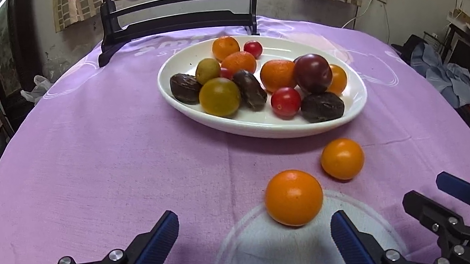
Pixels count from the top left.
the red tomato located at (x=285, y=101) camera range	7.3 in.
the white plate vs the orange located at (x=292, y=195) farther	The white plate.
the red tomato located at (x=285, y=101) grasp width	1.1 in.
